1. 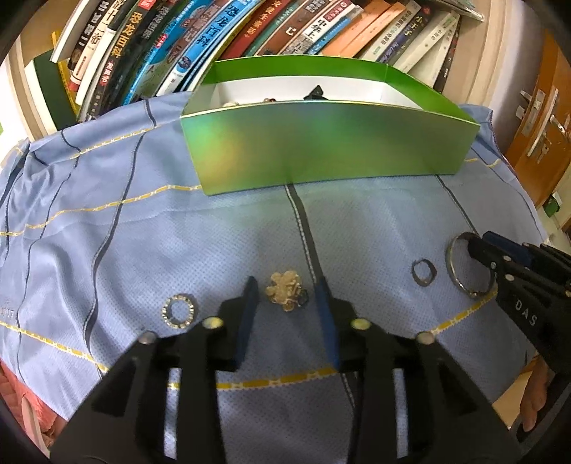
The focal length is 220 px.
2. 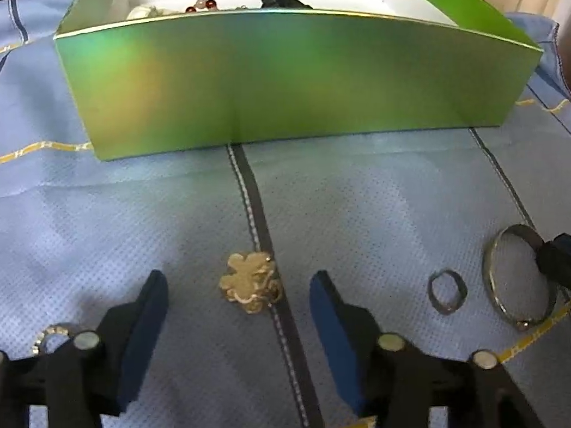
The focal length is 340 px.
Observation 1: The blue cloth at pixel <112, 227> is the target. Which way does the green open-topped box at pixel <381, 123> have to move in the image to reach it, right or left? Left.
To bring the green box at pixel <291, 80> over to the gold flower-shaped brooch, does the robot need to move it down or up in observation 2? Down.
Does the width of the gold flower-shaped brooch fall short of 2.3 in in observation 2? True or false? True.
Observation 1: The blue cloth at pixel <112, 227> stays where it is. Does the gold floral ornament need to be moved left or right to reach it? Left.
